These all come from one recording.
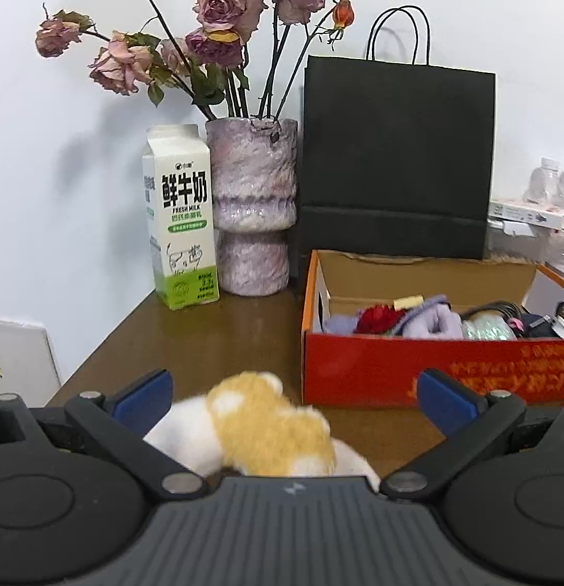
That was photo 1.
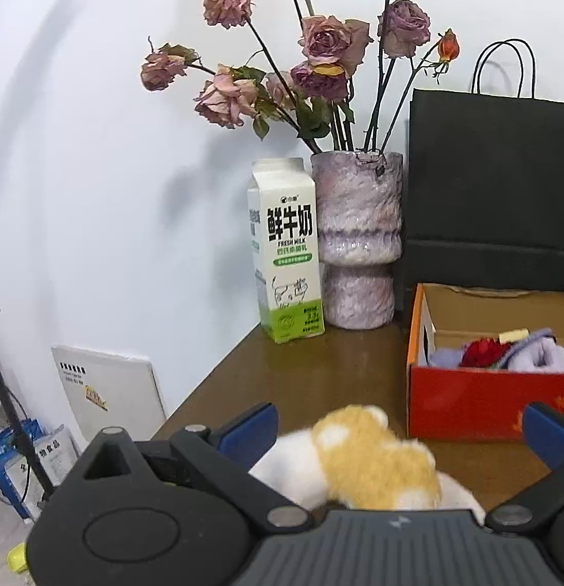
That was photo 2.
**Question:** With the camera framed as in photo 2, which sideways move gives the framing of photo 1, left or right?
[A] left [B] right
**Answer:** B

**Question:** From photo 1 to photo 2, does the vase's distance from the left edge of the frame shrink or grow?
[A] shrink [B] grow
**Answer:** B

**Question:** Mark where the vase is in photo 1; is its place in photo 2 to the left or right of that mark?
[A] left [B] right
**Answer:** B

